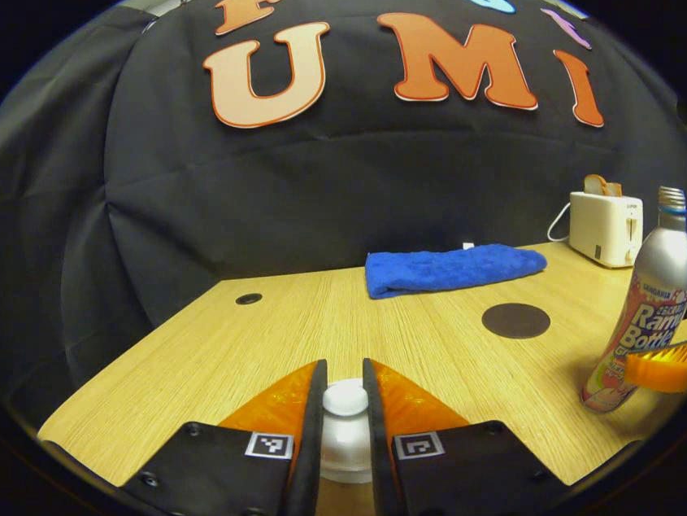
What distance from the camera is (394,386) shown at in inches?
4.37

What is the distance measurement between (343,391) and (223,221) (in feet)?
1.814

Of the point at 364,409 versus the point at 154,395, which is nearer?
the point at 364,409

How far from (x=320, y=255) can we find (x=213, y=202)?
0.956 ft

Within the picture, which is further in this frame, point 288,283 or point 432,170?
point 288,283

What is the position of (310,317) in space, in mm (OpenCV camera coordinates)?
(-51, 106, 399)

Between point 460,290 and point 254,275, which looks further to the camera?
point 254,275

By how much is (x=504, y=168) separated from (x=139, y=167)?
2.883 ft

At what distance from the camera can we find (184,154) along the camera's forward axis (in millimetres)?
482

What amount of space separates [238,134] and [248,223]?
23.3 centimetres

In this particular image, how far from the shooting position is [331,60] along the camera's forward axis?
405mm

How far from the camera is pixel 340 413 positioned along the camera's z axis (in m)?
0.093

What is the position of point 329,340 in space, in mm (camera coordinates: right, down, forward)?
(-18, 122, 322)

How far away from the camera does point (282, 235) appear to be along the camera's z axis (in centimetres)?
57.7

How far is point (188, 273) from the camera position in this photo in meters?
0.590

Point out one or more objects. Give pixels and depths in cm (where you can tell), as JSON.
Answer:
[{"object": "teacup lid", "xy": [344, 426], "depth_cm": 8.7}, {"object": "toaster", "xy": [602, 217]}, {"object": "silver aluminium water bottle", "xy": [655, 301]}, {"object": "table", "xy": [240, 349], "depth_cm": 31.3}, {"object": "towel", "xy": [454, 268], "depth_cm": 44.8}, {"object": "coaster", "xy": [515, 320], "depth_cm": 27.6}]

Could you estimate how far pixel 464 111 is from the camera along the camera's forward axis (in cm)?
43.1

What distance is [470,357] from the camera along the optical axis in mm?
235
